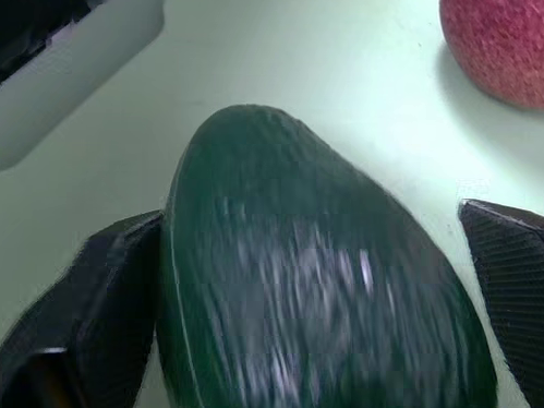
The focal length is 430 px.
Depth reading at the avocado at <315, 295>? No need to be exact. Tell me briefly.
It's 0.06 metres away.
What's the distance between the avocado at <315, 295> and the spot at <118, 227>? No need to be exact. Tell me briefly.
Just about 0.04 metres.
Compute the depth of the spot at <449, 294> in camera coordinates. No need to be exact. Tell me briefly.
About 0.07 metres from the camera.
